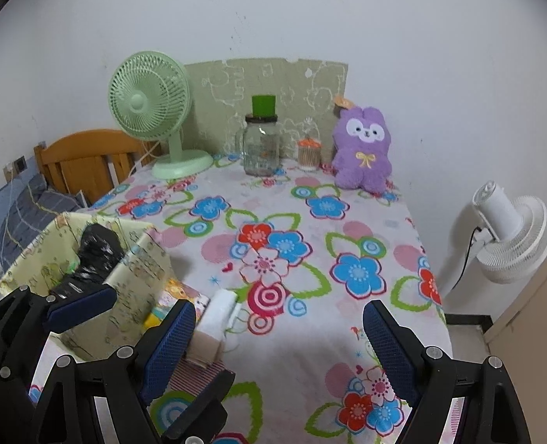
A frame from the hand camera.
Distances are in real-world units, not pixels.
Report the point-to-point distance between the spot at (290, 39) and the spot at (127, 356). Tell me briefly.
0.656 meters or so.
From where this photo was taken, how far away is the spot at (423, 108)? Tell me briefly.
Estimated at 0.486 meters.
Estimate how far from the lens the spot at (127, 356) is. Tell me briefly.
Somewhere near 0.063 meters.
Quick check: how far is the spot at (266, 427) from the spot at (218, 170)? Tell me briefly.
Just about 0.547 meters.
